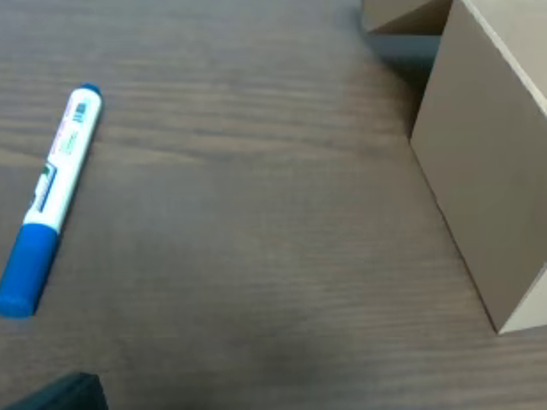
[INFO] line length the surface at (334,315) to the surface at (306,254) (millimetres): 36
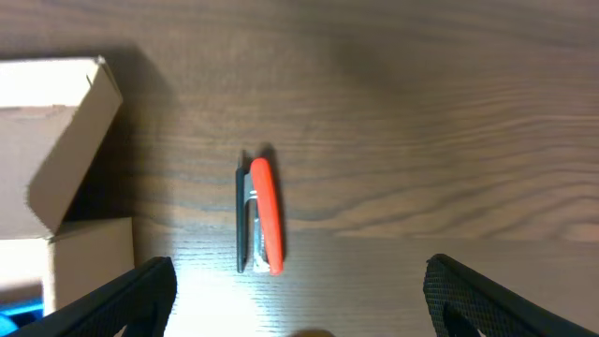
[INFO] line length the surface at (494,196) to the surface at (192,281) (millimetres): 302
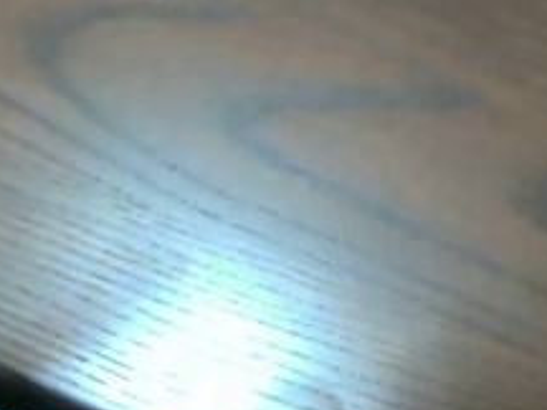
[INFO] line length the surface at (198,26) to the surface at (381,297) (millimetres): 147
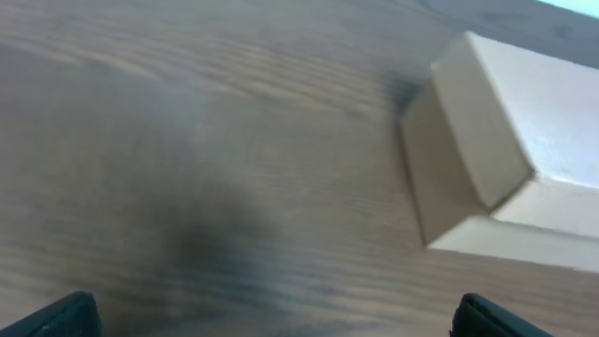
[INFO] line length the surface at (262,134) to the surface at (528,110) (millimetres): 183
